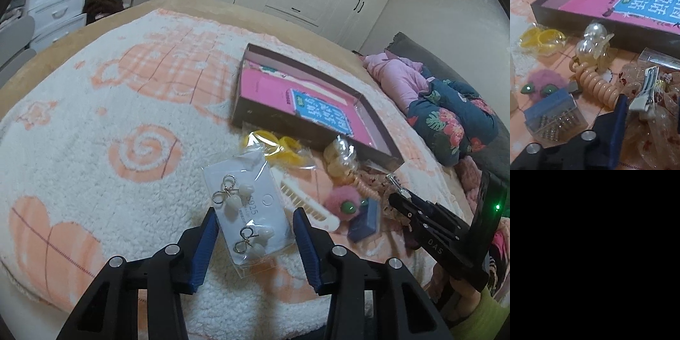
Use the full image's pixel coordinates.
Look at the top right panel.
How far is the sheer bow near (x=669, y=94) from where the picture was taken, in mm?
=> About 120 mm
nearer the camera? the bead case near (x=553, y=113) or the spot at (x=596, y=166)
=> The spot at (x=596, y=166)
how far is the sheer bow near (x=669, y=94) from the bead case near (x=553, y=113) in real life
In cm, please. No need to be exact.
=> About 8 cm
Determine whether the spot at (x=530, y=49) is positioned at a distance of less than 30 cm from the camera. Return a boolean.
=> True
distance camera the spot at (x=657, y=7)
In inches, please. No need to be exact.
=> About 10 in
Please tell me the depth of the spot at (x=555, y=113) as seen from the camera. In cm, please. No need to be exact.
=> About 13 cm
